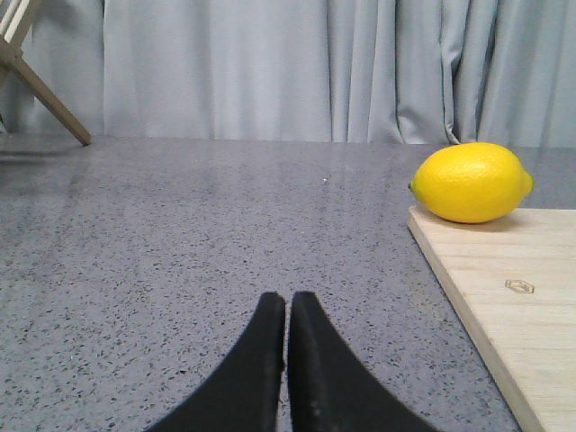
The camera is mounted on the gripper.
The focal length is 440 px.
the grey countertop at <197, 233> observed depth = 15.4in
the spot at pixel <226, 266> ↔ the spot at pixel <311, 136> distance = 16.8in
deeper of the spot at pixel <33, 169> and the spot at pixel <311, 136> = the spot at pixel <311, 136>
camera range to the spot at pixel <95, 274> = 12.8in
camera range to the spot at pixel <258, 208> = 17.7in
the spot at pixel <475, 198> depth (from camera) = 13.6in
the spot at pixel <226, 266> depth from viewpoint = 13.3in
